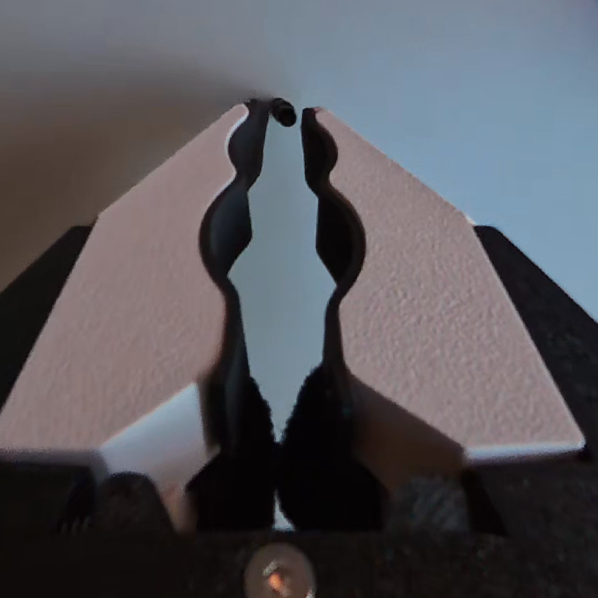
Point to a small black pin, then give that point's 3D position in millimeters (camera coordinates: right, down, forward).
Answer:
(283, 112), at (-4, -51, 152)

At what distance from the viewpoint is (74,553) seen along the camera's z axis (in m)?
0.06

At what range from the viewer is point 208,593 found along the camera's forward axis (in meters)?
0.06

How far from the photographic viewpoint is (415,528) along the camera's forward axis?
0.06 metres

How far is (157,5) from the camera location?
0.14m

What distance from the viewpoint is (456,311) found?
83mm

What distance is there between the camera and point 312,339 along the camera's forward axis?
190 millimetres

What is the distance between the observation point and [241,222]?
0.344ft

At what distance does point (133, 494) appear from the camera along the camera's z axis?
0.211ft
